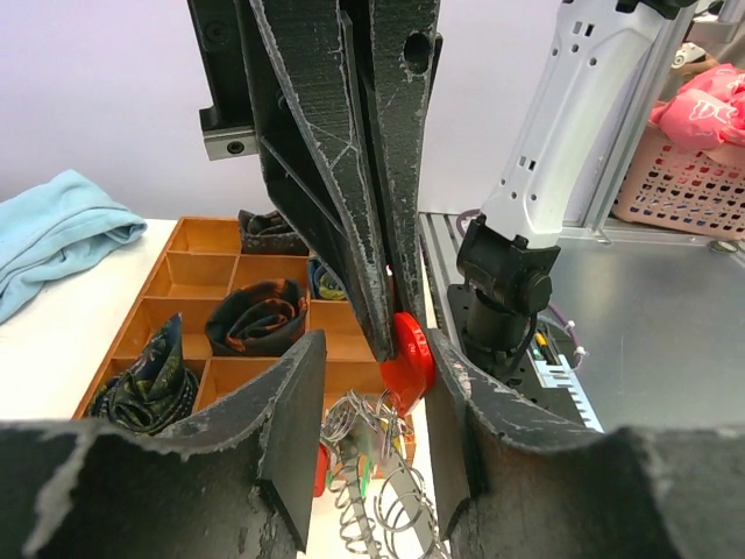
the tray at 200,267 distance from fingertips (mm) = 436
